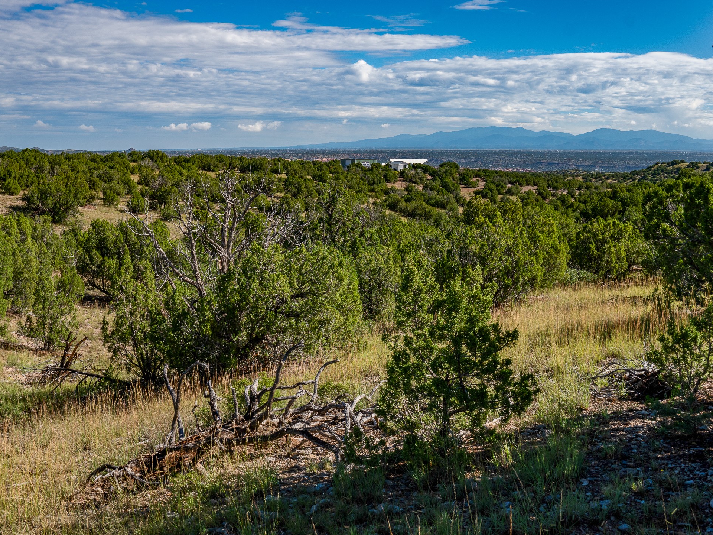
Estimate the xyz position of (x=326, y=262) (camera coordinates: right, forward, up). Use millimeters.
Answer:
(-493, 7926, 83)

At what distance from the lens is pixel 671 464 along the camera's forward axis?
2885 millimetres

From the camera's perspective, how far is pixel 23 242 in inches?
624

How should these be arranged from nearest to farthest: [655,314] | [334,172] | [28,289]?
[655,314] < [28,289] < [334,172]

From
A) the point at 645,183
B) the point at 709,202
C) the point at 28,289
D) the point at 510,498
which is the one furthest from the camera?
the point at 645,183

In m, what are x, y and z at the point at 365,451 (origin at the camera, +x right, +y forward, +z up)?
(0.08, 3.87, -1.47)

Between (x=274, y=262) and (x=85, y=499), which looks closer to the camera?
(x=85, y=499)

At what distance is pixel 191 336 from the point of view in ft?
24.1

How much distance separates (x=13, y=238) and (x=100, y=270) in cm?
276

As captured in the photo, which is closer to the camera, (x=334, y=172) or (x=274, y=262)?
(x=274, y=262)

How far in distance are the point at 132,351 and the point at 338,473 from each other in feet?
19.8

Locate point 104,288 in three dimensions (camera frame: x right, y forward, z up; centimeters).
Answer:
(-886, 1728, -75)

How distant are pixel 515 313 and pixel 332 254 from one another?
3.57 meters

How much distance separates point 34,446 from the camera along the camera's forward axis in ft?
14.9

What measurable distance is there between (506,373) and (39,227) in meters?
19.5

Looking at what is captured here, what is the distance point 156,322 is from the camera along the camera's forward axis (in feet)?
24.2

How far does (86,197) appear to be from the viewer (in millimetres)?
24167

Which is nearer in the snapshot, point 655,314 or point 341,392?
point 341,392

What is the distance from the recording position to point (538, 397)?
14.0 ft

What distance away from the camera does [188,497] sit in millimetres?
3270

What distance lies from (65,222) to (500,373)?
2360 cm

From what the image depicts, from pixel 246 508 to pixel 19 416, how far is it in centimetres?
536

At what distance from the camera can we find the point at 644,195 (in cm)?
825
